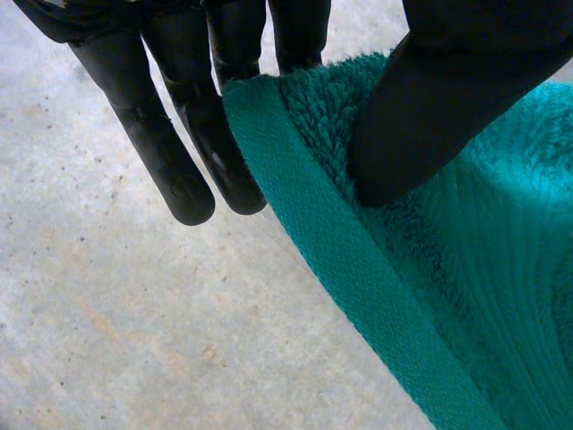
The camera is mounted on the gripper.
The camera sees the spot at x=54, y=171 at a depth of 71.5 centimetres.
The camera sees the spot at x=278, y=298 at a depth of 69.1 centimetres.
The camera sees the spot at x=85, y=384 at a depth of 61.1 centimetres.
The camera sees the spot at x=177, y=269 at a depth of 68.6 centimetres.
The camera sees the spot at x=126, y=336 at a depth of 64.0 centimetres.
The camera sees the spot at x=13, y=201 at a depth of 68.8 centimetres.
